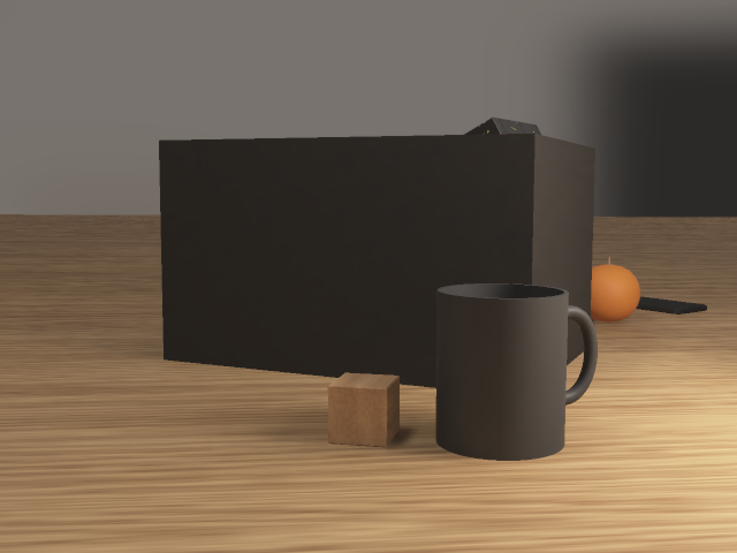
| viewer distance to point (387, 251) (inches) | 29.9 |
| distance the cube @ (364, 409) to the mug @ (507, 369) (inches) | 4.1 |
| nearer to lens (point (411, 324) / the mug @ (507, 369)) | mug @ (507, 369) |
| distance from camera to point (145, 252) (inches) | 90.7 |
